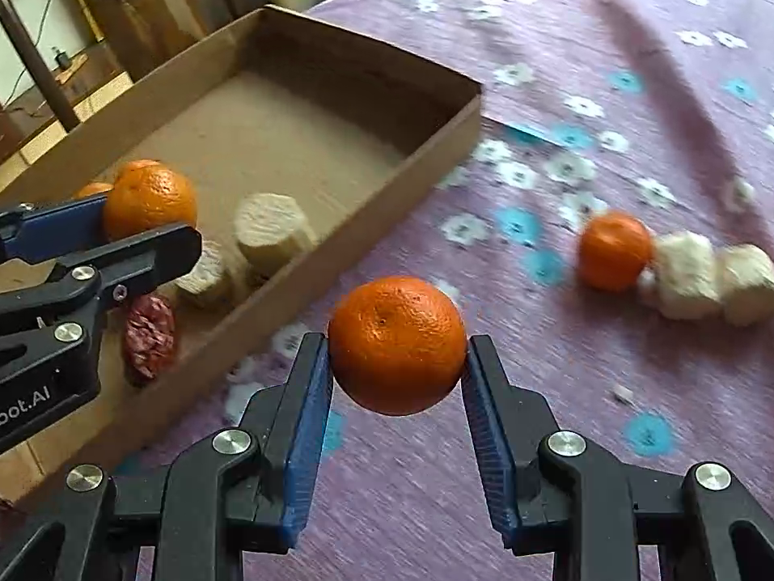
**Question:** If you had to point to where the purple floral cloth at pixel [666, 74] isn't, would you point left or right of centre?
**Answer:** Left.

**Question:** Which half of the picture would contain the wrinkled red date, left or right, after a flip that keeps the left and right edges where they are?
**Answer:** Left.

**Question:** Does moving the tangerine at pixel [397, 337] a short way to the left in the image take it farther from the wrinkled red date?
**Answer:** No.

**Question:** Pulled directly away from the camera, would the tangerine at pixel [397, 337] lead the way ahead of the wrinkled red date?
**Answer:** No.

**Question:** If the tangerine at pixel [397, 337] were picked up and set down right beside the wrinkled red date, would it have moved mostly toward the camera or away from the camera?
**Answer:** Away from the camera.

